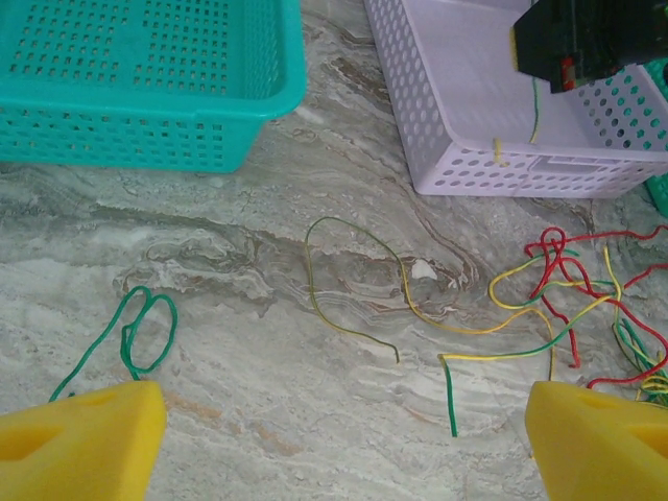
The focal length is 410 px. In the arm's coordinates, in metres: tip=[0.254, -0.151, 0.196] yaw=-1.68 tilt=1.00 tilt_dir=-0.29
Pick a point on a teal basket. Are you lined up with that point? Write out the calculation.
Teal basket: at (157, 84)
Going straight down, the gripper lands at: (266, 456)
Gap right in the picture ≈ -0.123 m
Gap up in the picture ≈ 0.287 m
Picture right, in the arm's axes = (cos(yaw), sin(yaw)) = (cos(-1.68), sin(-1.68)) = (-0.109, -0.994)
Picture up, in the arm's axes = (-sin(yaw), cos(yaw)) = (0.994, -0.109)
Move = gap right × picture right + gap up × picture up = -0.123 × (-0.109, -0.994) + 0.287 × (0.994, -0.109) = (0.299, 0.091) m
New position = tip + move = (0.254, -0.151) + (0.299, 0.091) = (0.553, -0.060) m
Distance to move = √(0.299² + 0.091²) = 0.313 m
Lined up (within 0.02 m)? 0.313 ≥ 0.02, so no
